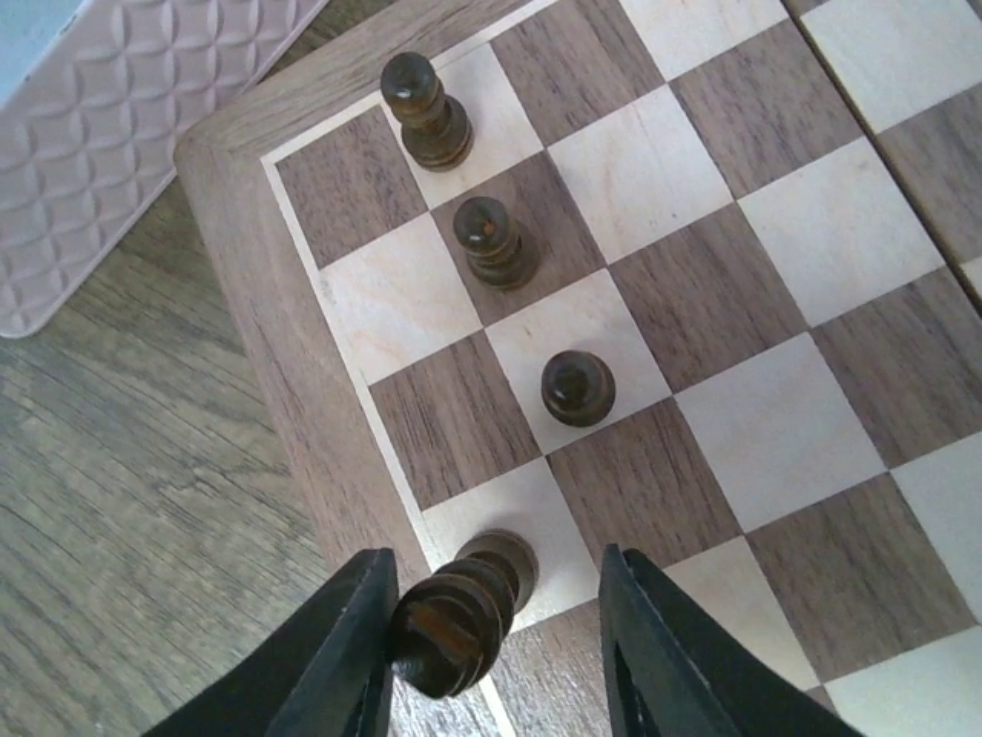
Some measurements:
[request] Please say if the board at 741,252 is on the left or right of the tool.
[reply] right
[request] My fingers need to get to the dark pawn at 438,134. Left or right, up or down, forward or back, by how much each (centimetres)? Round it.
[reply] 1 left, 6 up, 6 forward
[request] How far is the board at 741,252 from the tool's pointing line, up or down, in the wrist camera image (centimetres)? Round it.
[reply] 4 up
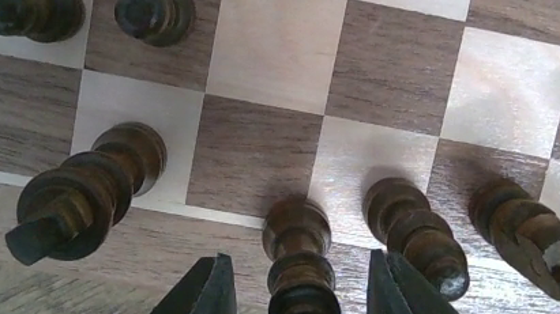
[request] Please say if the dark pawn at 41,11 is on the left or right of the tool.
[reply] left
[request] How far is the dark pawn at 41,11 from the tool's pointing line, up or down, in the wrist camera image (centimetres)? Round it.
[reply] 4 up
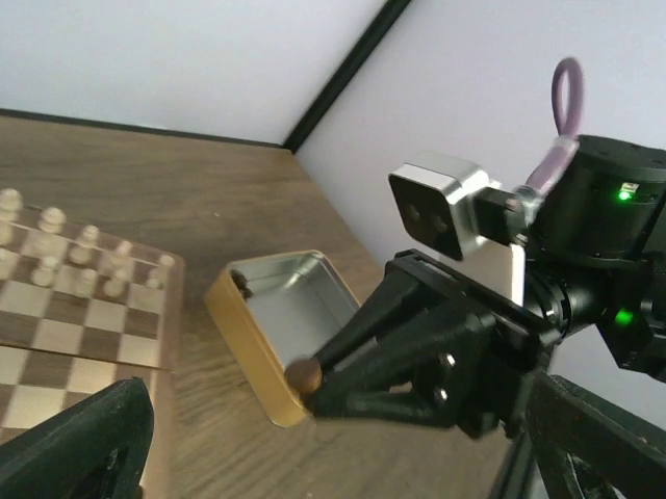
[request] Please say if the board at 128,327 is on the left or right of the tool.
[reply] left
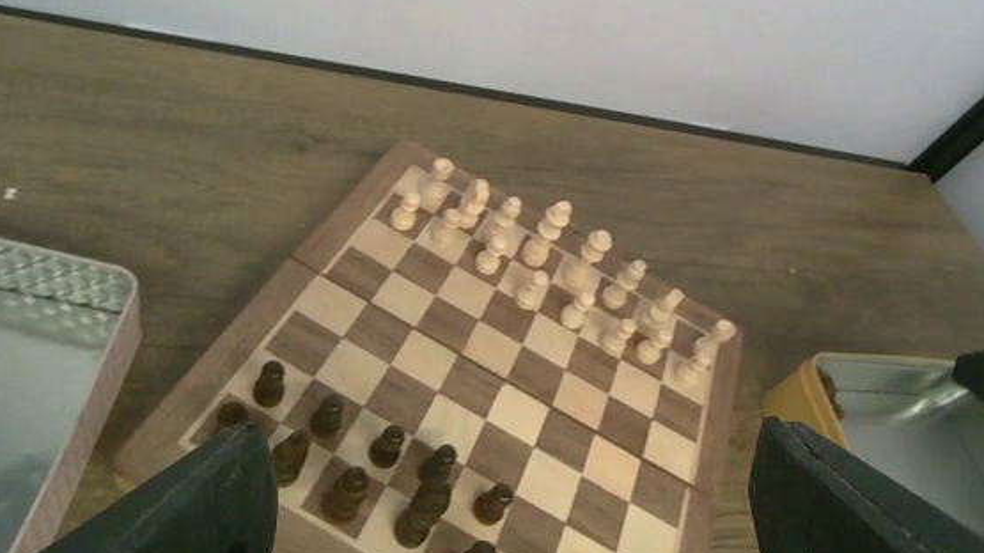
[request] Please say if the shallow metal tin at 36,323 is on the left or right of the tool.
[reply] left
